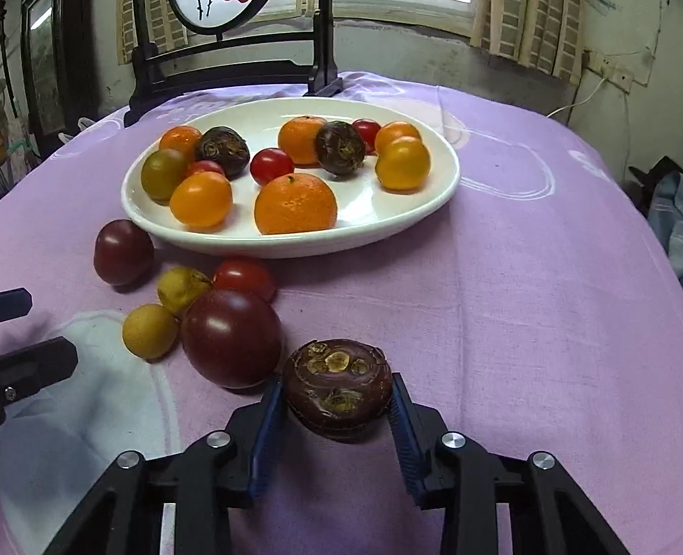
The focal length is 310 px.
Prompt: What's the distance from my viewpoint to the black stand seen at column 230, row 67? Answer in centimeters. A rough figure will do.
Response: 39 cm

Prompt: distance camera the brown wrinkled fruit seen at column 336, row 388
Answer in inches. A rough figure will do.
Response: 4 in

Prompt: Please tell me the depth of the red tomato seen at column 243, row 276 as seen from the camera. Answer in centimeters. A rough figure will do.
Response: 14 cm

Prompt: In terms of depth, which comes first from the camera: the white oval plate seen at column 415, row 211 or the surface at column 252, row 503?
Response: The surface at column 252, row 503

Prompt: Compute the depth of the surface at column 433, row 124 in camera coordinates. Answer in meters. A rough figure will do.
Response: 0.31 m

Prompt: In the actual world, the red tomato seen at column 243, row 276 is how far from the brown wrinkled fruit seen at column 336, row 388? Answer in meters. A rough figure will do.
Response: 0.07 m

